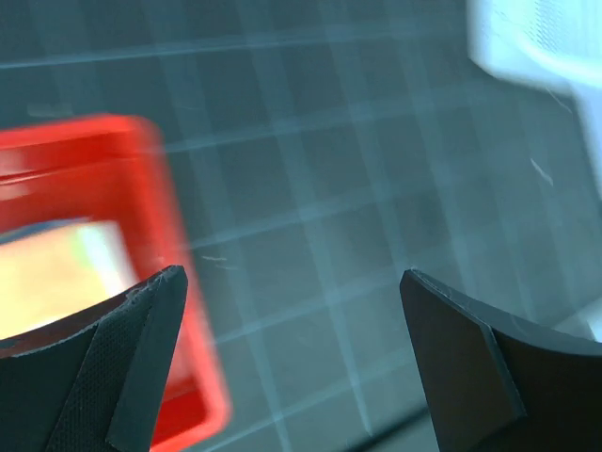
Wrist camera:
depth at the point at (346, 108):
48.2 cm.
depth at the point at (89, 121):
30.9 cm.
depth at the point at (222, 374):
40.9 cm.
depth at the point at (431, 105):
53.0 cm.
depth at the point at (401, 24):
52.0 cm.
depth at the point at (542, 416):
6.6 cm.
